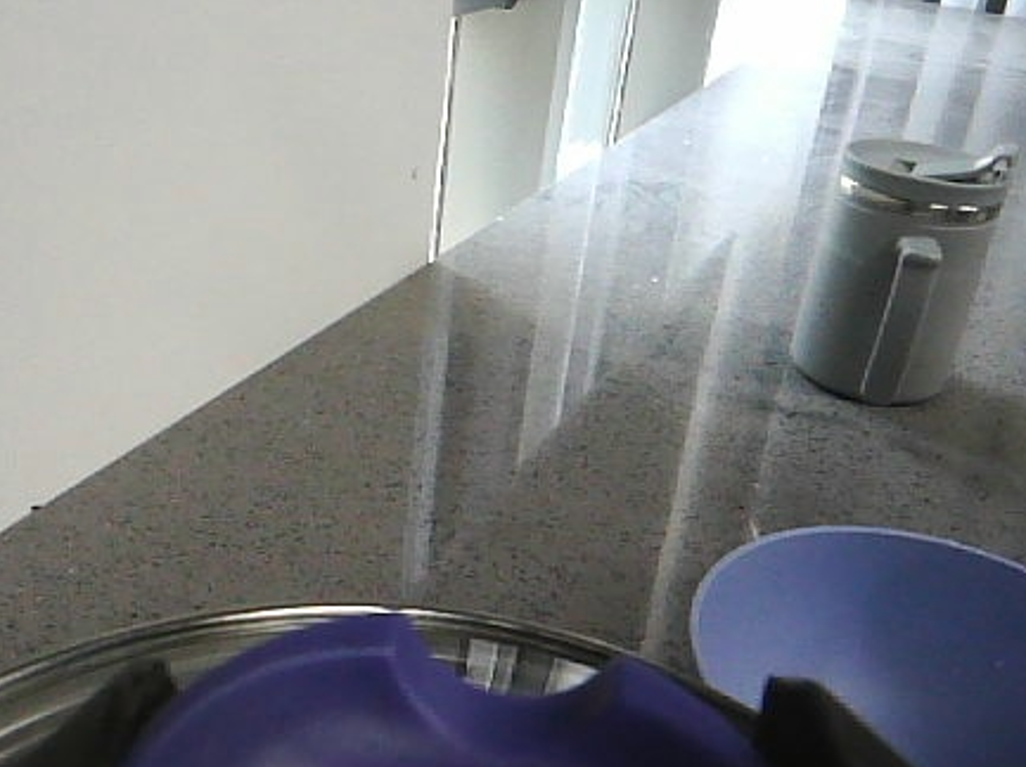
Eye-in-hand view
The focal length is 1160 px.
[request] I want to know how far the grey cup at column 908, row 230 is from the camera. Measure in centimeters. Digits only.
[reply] 58.2
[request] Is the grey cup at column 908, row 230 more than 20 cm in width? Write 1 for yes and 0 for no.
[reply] 0
